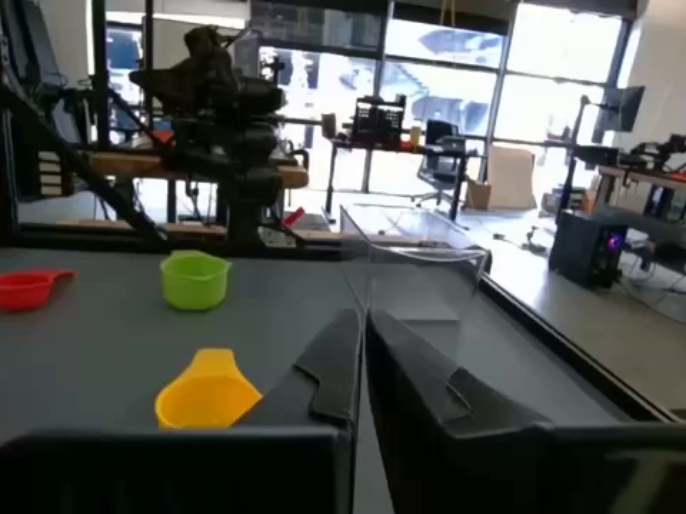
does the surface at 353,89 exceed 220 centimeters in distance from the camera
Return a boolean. true
